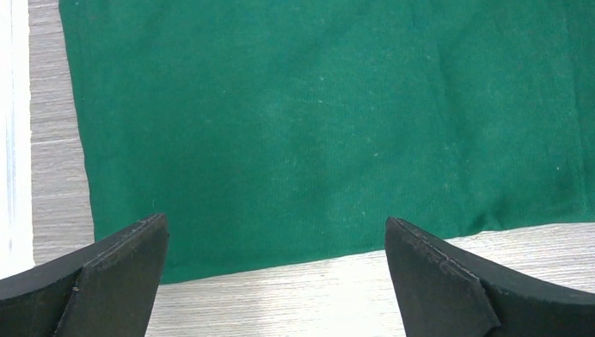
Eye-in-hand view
[request] Which is at a greater distance from the camera, point (107, 244) or point (467, 244)? Use a full sentence.
[reply] Between point (107, 244) and point (467, 244), the more distant from the lens is point (467, 244).
[request] What's the range from the camera to point (28, 55)? Use a full sentence.
[reply] The depth at point (28, 55) is 31.7 centimeters.
[request] what is distance of point (425, 78) to the camera
Use a full sentence.
[reply] From the lens, point (425, 78) is about 31.2 centimeters away.
[request] How far away does point (334, 263) sit from the point where this was shot? Use a full sentence.
[reply] The distance from the camera to point (334, 263) comes out to 30.0 centimeters.
[request] In the actual world, point (28, 55) is how far from point (425, 78)? Use a full sentence.
[reply] The segment joining point (28, 55) and point (425, 78) has a length of 34.2 centimeters.
